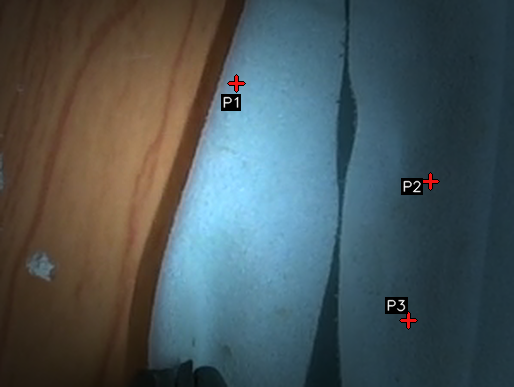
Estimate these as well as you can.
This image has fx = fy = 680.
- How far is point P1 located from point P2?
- About 33 millimetres apart.
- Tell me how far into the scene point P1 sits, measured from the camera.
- That's 106 millimetres.
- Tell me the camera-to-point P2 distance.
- That's 107 millimetres.
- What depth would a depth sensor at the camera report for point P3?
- Maybe 103 millimetres.
